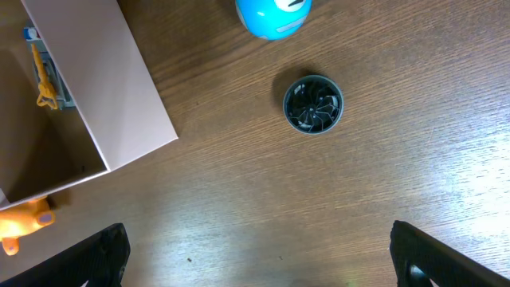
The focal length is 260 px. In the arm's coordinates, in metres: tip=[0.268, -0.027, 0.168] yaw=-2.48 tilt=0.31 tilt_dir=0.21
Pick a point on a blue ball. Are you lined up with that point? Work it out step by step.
Blue ball: at (272, 18)
Going straight down, the gripper lands at: (301, 131)
Error right in the picture ~ -0.022 m
Error up in the picture ~ 0.093 m
Picture right, in the arm's axes = (cos(yaw), sin(yaw)) = (cos(-2.48), sin(-2.48)) = (-0.789, -0.614)
Picture up, in the arm's axes = (-sin(yaw), cos(yaw)) = (0.614, -0.789)
Move = error right * picture right + error up * picture up = -0.022 * (-0.789, -0.614) + 0.093 * (0.614, -0.789) = (0.074, -0.060) m
New position = tip + move = (0.268, -0.027) + (0.074, -0.060) = (0.342, -0.087) m
Distance to move = sqrt(0.074**2 + (-0.060)**2) = 0.095 m
Lined up (within 0.02 m)? 0.095 >= 0.02, so no
